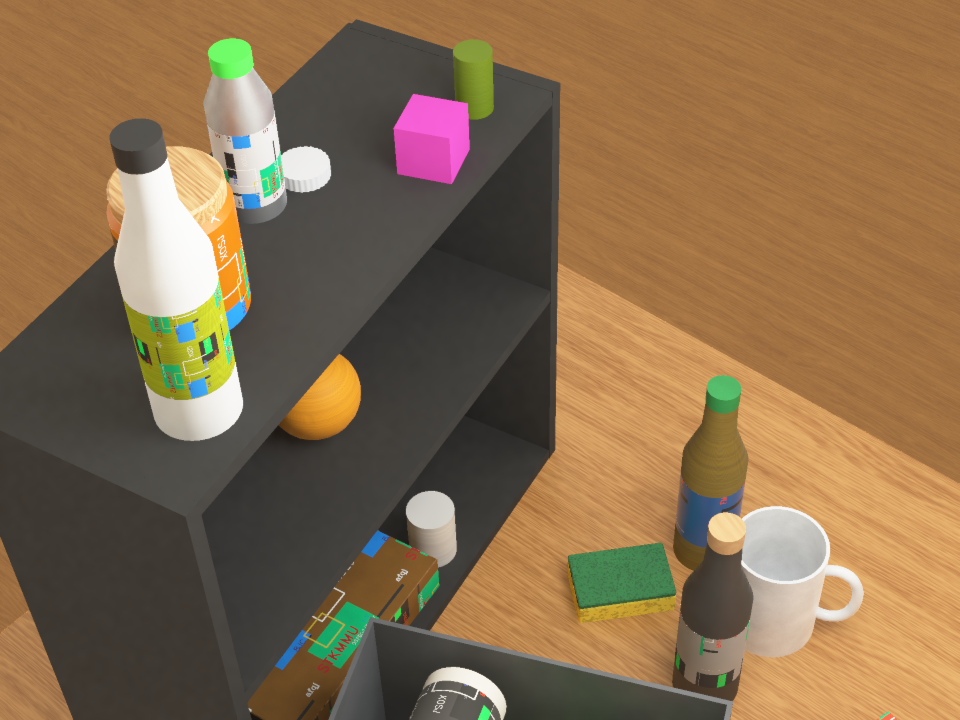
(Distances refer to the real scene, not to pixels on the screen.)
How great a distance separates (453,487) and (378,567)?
153 mm

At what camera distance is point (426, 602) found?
1497mm

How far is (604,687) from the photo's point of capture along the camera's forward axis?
4.161ft

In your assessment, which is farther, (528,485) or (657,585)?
(528,485)

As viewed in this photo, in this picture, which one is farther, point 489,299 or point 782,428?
point 782,428

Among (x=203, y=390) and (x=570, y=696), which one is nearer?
(x=203, y=390)

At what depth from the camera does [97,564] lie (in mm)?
1121

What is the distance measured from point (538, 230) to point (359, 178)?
23.9 cm

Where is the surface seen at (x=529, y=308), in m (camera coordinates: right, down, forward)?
(0.045, -0.047, 1.448)

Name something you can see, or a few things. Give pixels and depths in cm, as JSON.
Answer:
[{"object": "sponge", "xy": [621, 582], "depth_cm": 148.9}]

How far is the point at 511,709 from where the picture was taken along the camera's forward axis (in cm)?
133.3

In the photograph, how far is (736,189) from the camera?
3.08 metres

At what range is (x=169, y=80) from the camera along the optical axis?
11.073 feet

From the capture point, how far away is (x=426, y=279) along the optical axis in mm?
1478

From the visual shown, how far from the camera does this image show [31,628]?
59.30 inches

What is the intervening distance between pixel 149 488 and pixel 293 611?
24.3 centimetres

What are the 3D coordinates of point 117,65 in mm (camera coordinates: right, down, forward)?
(-781, -634, 3417)

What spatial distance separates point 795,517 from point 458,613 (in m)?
0.33
